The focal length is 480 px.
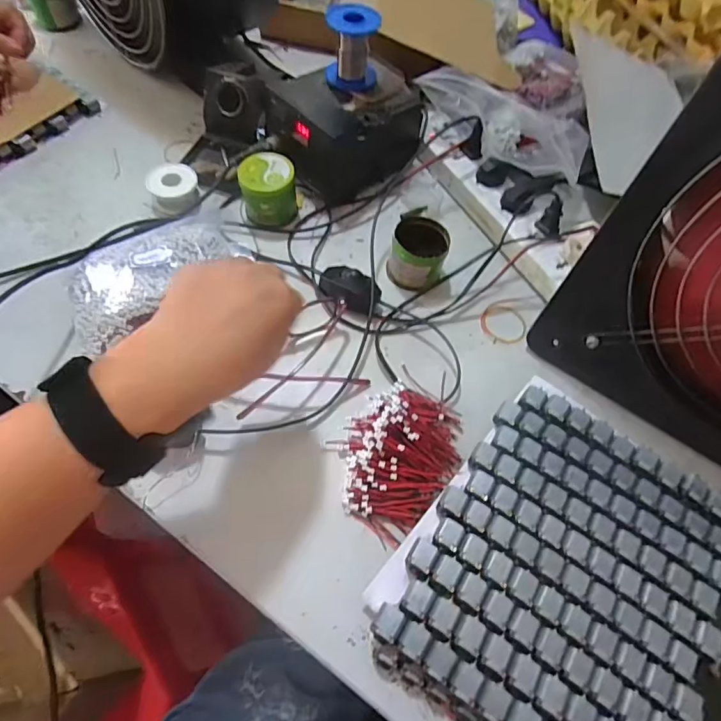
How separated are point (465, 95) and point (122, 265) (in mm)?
409

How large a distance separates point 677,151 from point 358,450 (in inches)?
11.94

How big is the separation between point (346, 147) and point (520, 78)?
28.2cm

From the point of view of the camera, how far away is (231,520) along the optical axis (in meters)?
0.375

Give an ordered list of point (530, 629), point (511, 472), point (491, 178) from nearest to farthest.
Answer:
1. point (530, 629)
2. point (511, 472)
3. point (491, 178)

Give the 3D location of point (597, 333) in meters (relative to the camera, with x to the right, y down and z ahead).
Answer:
(0.204, -0.023, 0.408)

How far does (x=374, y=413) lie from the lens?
0.398 metres

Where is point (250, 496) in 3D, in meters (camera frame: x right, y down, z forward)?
(-0.090, 0.111, 0.386)

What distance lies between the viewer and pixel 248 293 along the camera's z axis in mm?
273

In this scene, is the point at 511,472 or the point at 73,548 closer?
the point at 511,472

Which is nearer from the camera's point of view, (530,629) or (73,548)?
(530,629)

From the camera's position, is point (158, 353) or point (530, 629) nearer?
point (158, 353)

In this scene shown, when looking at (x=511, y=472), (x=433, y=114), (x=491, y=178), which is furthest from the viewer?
(x=433, y=114)

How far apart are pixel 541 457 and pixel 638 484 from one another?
0.254ft

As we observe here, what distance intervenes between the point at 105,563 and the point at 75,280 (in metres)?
0.403

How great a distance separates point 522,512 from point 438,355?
0.537 ft

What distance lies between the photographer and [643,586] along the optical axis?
1.108ft

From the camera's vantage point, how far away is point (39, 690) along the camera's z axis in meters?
0.381

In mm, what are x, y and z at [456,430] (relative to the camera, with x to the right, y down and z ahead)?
(85, 62, 421)

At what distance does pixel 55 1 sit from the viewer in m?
0.647

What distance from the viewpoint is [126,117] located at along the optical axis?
0.592 metres

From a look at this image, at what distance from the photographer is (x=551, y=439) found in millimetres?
389

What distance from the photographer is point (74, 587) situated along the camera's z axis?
0.602 metres
